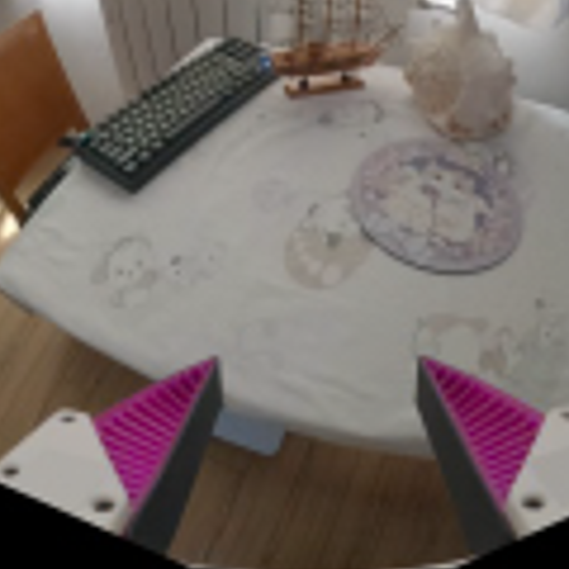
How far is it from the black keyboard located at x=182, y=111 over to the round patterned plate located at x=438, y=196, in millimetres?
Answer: 369 mm
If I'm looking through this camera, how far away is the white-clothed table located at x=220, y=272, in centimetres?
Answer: 43.9 cm
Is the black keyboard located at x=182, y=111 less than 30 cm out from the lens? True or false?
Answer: false
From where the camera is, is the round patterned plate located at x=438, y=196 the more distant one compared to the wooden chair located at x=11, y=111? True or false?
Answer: false
